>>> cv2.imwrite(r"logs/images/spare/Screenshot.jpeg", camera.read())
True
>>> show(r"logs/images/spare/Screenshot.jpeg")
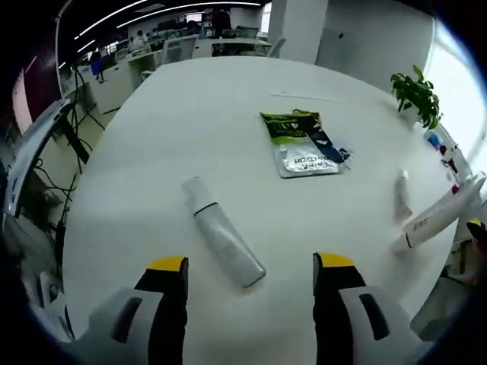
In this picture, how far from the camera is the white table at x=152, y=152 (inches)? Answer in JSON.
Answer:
{"estimate_in": 9.1}
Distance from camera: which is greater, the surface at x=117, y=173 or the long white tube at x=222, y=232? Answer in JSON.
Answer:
{"estimate": "surface at x=117, y=173"}
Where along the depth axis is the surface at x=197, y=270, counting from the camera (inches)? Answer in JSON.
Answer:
{"estimate_in": 5.6}
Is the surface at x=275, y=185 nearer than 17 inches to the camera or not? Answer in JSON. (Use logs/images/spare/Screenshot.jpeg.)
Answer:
{"estimate": true}
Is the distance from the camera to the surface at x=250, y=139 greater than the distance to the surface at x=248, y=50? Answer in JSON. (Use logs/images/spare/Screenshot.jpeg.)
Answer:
{"estimate": false}
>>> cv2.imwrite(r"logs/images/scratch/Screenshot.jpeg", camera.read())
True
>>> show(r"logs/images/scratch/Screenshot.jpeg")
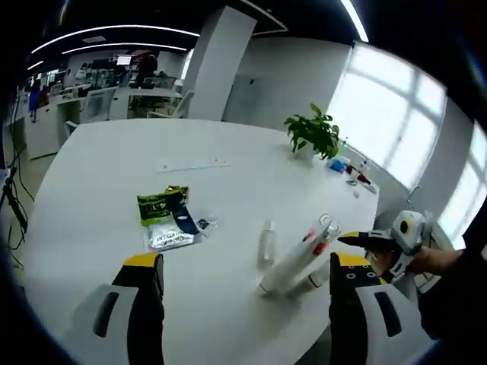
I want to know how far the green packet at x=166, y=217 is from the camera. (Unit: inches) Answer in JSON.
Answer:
{"estimate_in": 12.4}
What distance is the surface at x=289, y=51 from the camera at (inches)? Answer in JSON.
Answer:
{"estimate_in": 88.3}
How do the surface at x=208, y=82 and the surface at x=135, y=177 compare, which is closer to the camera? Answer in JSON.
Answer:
{"estimate": "surface at x=135, y=177"}
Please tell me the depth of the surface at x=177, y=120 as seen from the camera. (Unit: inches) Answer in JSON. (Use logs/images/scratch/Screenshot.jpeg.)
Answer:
{"estimate_in": 35.8}
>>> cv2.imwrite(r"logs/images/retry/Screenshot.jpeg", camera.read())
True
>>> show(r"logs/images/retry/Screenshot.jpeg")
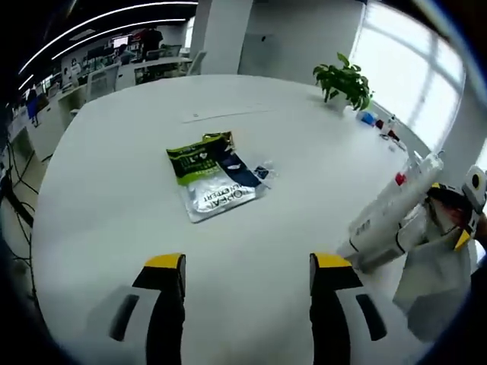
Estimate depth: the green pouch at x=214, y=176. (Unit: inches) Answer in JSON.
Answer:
{"estimate_in": 9.8}
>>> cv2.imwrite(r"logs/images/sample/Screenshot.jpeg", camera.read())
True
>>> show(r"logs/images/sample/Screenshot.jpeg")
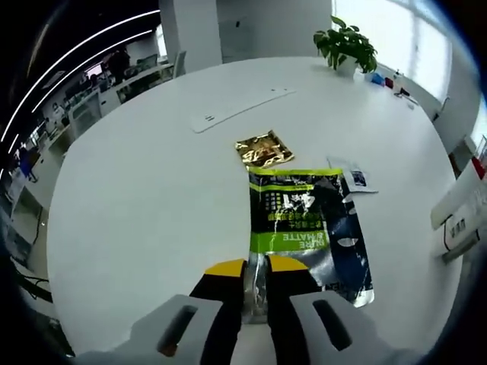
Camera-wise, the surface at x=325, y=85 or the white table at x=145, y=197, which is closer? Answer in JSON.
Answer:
{"estimate": "white table at x=145, y=197"}
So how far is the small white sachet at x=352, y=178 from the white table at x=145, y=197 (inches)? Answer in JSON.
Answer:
{"estimate_in": 10.5}
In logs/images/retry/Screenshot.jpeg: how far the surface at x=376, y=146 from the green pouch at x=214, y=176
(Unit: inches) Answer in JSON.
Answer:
{"estimate_in": 30.0}
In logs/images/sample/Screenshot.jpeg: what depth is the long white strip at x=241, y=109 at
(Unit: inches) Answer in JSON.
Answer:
{"estimate_in": 11.9}
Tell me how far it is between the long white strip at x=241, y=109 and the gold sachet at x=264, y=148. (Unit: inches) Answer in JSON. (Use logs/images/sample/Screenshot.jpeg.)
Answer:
{"estimate_in": 5.5}
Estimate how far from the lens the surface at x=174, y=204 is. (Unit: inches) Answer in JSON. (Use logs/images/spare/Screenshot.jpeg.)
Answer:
{"estimate_in": 7.2}
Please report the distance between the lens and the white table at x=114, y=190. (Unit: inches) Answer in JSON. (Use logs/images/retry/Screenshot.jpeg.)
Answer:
{"estimate_in": 7.8}
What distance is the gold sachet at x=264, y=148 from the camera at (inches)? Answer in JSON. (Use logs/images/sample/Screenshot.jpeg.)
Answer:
{"estimate_in": 8.4}
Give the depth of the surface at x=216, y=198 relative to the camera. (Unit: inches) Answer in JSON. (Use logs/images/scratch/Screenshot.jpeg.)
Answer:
{"estimate_in": 17.1}
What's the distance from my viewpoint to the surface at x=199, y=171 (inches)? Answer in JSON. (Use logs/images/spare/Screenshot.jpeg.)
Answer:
{"estimate_in": 8.4}
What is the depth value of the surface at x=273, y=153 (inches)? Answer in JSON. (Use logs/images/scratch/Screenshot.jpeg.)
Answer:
{"estimate_in": 35.6}
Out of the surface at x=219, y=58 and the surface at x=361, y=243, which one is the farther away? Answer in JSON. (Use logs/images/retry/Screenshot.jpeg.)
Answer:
{"estimate": "surface at x=219, y=58"}
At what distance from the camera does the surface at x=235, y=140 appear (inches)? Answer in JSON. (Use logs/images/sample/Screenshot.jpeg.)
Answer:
{"estimate_in": 9.2}
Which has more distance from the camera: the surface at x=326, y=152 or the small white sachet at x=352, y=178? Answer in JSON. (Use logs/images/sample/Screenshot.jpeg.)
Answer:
{"estimate": "surface at x=326, y=152"}
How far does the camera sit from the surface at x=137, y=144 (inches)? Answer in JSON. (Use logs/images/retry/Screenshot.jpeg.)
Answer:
{"estimate_in": 11.0}
